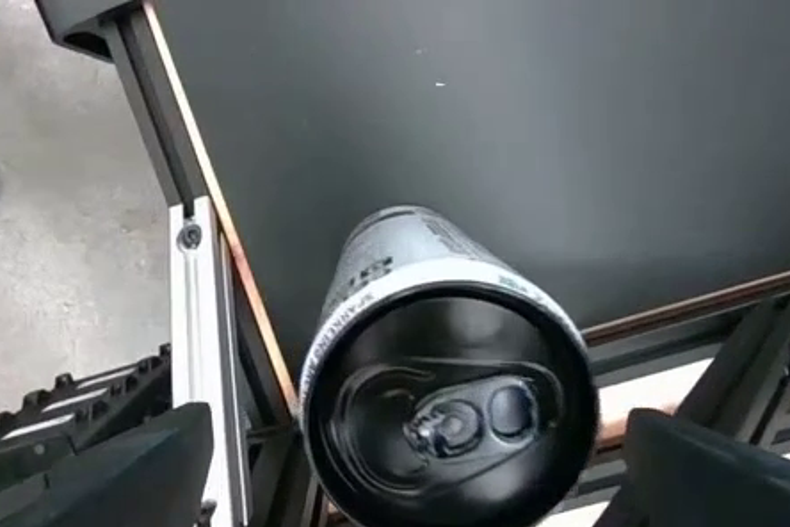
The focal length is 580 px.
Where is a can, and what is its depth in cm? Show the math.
Pixel: (449, 394)
Endpoints: (323, 313), (566, 493)
Size in the image = sqrt((566 - 323)^2 + (493 - 313)^2) = 302 px
Actual size: about 5.8 cm
Depth = focal length * actual size / size in the image = 580 * 5.8 / 302 = 11.1 cm
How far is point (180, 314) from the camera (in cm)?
23.1
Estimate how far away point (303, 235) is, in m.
0.252
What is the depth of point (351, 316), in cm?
10.5
